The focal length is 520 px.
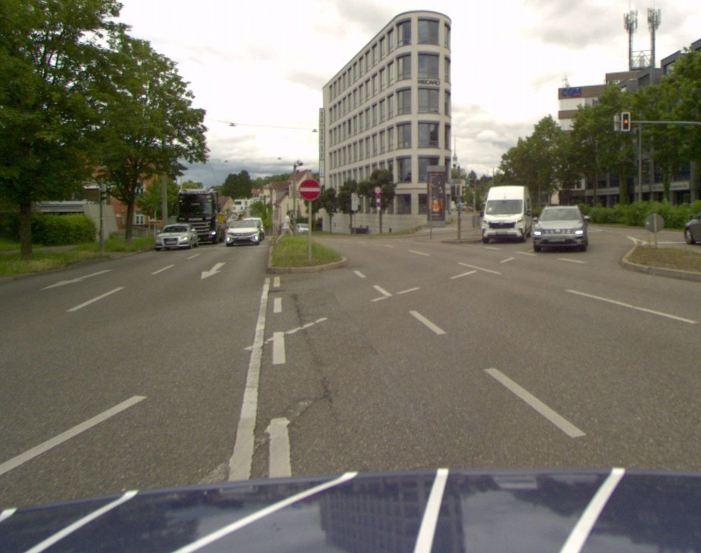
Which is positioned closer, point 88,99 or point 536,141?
point 88,99

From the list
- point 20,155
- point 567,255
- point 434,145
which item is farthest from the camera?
point 434,145

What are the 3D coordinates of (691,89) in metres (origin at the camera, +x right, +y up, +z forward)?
(24.08, 12.98, 31.60)

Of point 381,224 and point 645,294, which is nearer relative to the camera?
point 645,294

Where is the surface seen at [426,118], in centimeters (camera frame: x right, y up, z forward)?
(777, 1546, 4895)

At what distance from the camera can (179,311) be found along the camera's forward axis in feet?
32.5

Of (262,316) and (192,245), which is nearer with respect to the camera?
(262,316)

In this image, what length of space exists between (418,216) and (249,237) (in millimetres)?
23617

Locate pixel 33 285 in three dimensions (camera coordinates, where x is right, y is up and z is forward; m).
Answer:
(-8.03, -0.10, 15.57)

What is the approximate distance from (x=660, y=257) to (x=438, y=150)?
3822cm

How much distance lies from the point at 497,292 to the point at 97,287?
9.73 metres

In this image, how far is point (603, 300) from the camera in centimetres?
835

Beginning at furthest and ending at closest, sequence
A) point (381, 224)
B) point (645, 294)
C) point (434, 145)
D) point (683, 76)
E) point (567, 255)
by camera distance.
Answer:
1. point (381, 224)
2. point (434, 145)
3. point (683, 76)
4. point (567, 255)
5. point (645, 294)

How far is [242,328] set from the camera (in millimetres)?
8185

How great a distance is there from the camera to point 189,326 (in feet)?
28.3

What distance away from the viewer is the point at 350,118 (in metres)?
68.7

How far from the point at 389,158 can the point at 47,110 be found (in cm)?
3806

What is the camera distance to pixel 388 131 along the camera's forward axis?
5382cm

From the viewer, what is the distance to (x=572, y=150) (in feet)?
183

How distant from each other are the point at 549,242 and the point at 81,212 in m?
38.1

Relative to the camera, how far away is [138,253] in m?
28.6

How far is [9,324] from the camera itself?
31.6ft

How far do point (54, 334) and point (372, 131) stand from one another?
2141 inches
